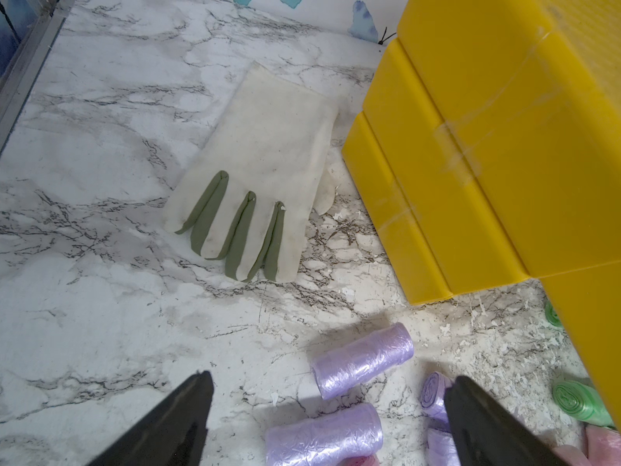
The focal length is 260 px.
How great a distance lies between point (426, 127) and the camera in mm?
201

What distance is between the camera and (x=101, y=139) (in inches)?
11.75

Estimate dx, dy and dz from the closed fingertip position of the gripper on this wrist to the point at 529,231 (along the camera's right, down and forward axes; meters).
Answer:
(0.127, -0.053, 0.056)

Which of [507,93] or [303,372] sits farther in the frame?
[303,372]

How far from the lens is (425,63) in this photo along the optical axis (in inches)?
7.42

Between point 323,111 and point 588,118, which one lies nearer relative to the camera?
point 588,118

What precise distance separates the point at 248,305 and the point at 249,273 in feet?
0.10

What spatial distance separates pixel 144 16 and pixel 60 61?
0.12m

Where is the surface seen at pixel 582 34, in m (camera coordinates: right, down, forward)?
(0.140, -0.096, 0.127)

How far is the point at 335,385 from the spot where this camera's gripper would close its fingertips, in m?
0.16

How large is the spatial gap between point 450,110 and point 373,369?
0.22 metres

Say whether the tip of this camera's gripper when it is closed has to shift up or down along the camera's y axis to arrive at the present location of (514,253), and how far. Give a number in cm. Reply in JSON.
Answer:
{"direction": "up", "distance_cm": 3.9}

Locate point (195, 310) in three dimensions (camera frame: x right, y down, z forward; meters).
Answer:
(-0.111, 0.070, 0.260)

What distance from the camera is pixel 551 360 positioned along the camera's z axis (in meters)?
0.31

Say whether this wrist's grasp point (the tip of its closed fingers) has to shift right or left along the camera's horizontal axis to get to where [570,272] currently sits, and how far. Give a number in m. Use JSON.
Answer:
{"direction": "right", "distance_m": 0.140}

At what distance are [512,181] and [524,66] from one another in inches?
2.29

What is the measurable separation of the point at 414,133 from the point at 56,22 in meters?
0.44

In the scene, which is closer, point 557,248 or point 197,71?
point 557,248

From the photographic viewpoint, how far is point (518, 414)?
282 millimetres

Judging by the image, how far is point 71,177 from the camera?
0.919ft

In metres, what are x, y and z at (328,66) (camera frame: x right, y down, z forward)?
(0.029, -0.235, 0.399)

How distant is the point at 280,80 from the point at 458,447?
0.40m

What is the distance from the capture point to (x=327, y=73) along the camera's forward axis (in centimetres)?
39.3

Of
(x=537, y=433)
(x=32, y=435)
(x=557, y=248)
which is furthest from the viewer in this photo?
(x=537, y=433)

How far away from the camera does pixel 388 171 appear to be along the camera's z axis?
0.26 meters

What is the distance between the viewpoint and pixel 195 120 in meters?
0.33

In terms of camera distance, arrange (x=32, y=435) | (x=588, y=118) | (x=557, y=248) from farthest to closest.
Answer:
(x=32, y=435) > (x=557, y=248) > (x=588, y=118)
